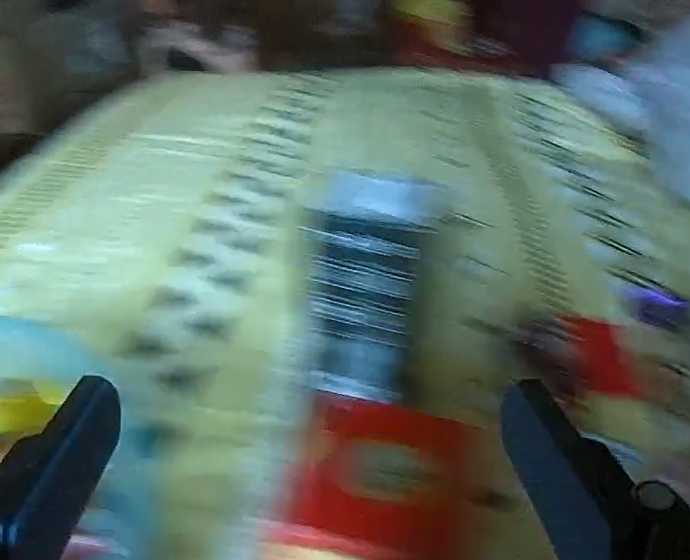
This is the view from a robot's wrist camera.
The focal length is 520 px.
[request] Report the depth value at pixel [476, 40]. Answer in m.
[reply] about 1.502m
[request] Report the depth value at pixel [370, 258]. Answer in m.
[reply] about 0.320m
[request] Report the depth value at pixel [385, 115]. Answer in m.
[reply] about 0.984m
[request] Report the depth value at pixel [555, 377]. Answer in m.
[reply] about 0.446m
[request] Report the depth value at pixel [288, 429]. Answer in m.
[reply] about 0.395m
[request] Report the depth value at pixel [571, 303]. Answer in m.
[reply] about 0.531m
